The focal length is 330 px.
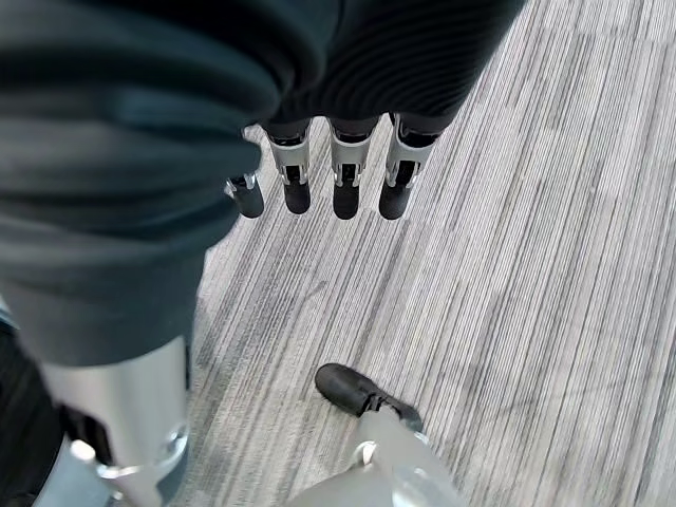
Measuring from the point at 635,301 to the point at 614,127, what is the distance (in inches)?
11.53

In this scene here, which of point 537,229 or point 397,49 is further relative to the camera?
point 537,229

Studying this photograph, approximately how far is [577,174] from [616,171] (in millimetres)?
58

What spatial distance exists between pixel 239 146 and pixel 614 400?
2.140 feet

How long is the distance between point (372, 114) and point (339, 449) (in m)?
0.55

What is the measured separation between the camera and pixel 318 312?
0.59 meters

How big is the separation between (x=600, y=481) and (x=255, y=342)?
22.10 inches

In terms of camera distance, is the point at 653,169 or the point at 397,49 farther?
the point at 653,169

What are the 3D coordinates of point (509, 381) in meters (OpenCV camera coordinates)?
(0.291, 0.173, 0.524)

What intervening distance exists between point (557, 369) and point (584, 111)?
0.44 m

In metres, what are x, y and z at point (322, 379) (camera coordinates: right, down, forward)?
(-0.002, 0.177, 0.545)

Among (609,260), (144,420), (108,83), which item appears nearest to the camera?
(108,83)

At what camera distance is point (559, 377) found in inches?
20.12

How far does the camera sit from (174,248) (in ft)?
0.18

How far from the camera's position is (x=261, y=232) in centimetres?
63.6

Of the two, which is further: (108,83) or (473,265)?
(473,265)

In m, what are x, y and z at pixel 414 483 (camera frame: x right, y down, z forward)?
(0.067, 0.157, 0.249)

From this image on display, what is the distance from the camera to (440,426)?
526mm

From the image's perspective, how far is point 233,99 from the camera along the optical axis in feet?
0.18

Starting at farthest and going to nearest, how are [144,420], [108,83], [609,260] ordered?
[609,260] > [144,420] > [108,83]

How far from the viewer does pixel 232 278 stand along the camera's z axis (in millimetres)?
632

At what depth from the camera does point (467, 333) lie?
54.2 cm

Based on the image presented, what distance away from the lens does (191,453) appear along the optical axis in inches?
23.20
